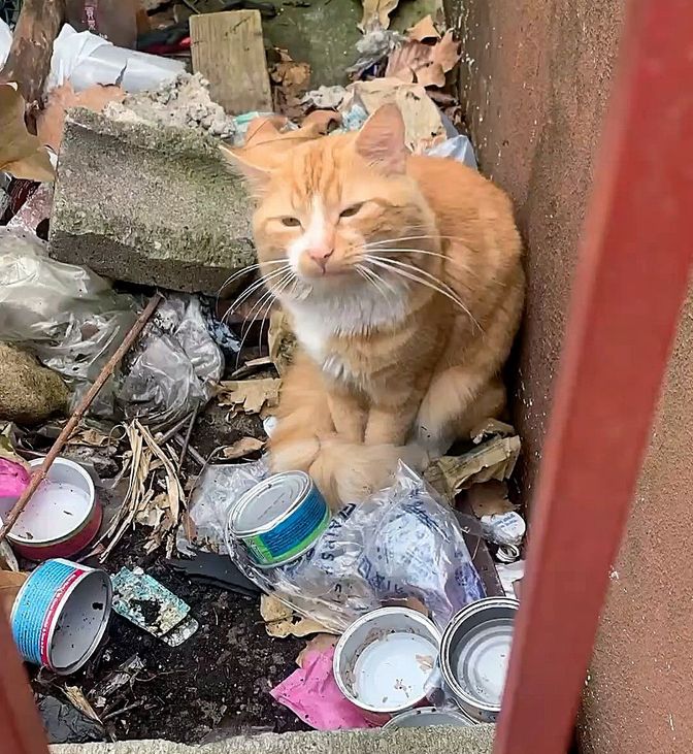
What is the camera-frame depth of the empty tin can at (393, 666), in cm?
61.1
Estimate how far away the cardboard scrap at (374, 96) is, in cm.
90.4
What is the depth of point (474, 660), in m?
0.584
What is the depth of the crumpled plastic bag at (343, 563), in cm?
64.5
